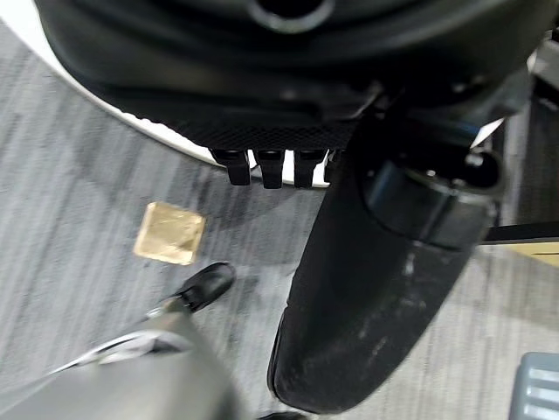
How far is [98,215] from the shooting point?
55.1 cm

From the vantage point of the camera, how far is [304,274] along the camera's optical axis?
65mm

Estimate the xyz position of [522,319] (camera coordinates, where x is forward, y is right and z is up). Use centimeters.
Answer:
(85.1, 72.1, -31.1)

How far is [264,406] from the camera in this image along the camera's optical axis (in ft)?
1.97

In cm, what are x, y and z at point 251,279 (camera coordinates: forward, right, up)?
(61.7, -10.3, -13.5)

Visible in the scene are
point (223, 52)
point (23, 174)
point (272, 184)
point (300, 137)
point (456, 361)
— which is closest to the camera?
point (223, 52)

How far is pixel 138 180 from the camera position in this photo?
0.57 meters

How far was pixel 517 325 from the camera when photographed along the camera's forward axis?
84.1 centimetres

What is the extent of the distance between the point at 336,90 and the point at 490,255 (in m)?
1.00

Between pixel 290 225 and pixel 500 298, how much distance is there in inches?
27.85

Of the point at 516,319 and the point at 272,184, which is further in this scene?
the point at 516,319

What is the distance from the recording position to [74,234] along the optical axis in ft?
1.77

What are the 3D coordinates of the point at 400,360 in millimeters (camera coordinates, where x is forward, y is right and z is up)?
(61, 24, -31)

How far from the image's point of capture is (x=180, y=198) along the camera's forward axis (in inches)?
23.30

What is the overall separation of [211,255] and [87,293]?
251mm

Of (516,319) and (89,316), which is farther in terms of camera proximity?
(516,319)

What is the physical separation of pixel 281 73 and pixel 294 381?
0.245ft

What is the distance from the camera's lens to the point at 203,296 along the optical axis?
1.805 feet

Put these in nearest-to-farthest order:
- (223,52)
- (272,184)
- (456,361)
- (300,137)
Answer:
1. (223,52)
2. (300,137)
3. (272,184)
4. (456,361)

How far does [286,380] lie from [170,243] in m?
0.57

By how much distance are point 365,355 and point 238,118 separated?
0.06 meters

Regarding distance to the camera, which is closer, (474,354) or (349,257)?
(349,257)

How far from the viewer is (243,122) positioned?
6.3cm
